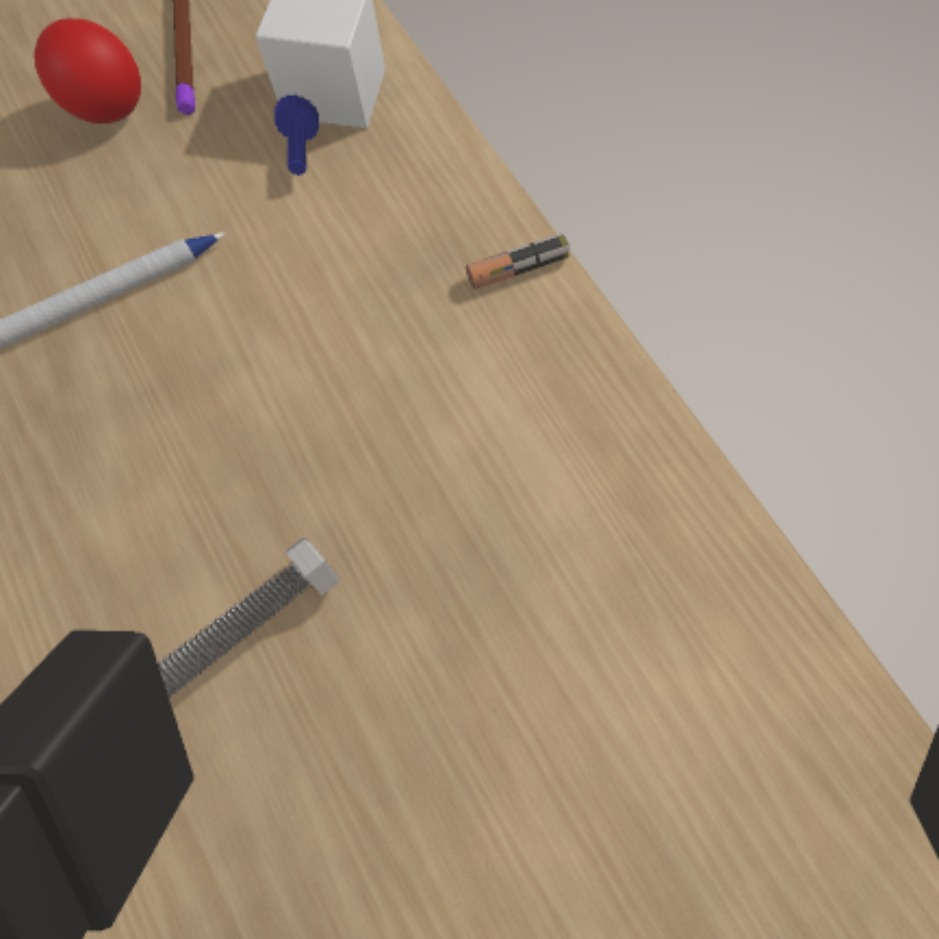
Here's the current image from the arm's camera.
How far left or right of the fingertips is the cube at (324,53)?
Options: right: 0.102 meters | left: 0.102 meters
left: 0.102 meters
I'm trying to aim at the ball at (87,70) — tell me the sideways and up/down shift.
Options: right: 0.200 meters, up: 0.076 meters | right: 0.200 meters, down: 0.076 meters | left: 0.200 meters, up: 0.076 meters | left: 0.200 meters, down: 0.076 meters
left: 0.200 meters, up: 0.076 meters
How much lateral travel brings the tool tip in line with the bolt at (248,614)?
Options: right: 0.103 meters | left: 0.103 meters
left: 0.103 meters
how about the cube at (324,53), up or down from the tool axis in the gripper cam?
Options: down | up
up
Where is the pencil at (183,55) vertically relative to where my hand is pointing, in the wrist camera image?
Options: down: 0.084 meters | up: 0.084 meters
up: 0.084 meters
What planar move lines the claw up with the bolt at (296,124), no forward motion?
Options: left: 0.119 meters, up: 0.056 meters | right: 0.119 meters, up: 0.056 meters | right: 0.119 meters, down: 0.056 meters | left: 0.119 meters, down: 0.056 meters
left: 0.119 meters, up: 0.056 meters
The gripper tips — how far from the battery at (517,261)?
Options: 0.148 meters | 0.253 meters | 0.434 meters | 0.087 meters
0.253 meters
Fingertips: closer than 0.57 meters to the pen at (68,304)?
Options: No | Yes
Yes
